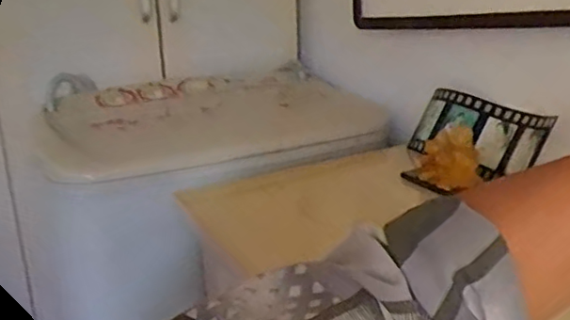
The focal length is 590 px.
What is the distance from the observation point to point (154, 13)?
1.533 m

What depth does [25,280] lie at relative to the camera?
135.8cm

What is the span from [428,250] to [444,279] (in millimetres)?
19

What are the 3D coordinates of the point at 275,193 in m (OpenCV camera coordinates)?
(-0.020, 0.068, 1.199)

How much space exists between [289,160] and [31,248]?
599mm

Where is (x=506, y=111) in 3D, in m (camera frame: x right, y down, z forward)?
(0.395, -0.086, 1.049)

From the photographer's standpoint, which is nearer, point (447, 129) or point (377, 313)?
point (377, 313)

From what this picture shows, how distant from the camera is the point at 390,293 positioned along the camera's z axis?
1.059 feet

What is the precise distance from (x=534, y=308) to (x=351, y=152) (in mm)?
852

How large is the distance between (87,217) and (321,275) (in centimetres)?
92.2

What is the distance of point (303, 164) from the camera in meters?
1.172

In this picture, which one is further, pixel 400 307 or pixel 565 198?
pixel 565 198

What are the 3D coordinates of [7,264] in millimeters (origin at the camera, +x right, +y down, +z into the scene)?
(-632, 239, 1341)

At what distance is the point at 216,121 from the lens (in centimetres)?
133.3

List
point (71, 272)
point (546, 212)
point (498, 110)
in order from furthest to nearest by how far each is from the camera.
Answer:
point (71, 272)
point (498, 110)
point (546, 212)

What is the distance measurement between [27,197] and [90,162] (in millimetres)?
152

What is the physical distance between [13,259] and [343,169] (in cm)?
76.2

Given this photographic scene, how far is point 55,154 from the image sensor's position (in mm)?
1120

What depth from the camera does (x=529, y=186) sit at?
377 mm

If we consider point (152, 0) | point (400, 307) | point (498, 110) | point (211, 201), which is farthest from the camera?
point (152, 0)

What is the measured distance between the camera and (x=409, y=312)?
12.71 inches

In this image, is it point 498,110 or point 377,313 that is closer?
point 377,313

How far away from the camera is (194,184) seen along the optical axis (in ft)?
3.660
